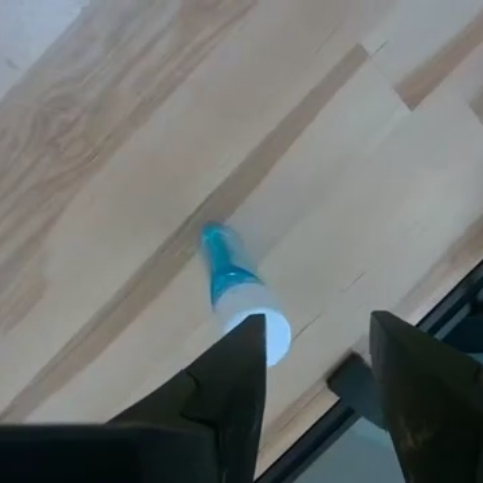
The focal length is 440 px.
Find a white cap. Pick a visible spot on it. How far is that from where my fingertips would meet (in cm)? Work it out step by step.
Where the fingertips would meet: at (322, 321), depth ≈ 11.0 cm
White cap: at (247, 299), depth ≈ 14.1 cm
Ahead = object depth - fingertip depth = 14.1 - 11.0 = 3.1 cm
Right of the fingertips ≈ -2.1 cm
Down from the fingertips ≈ -0.2 cm
Straight-line distance = sqrt(ahead^2 + right^2 + down^2) = sqrt(3.1^2 + (-2.1)^2 + (-0.2)^2) = 3.7 cm
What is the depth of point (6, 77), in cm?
17.6
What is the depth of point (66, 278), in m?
0.205
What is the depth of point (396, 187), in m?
0.231
